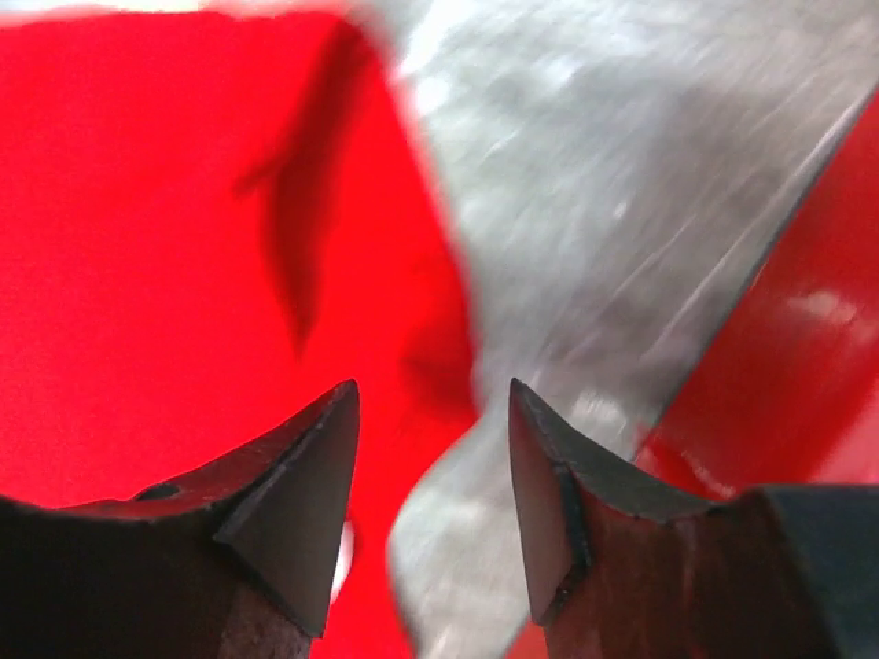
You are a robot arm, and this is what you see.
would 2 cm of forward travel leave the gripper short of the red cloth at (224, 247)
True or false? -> True
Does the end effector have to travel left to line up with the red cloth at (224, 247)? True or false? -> True
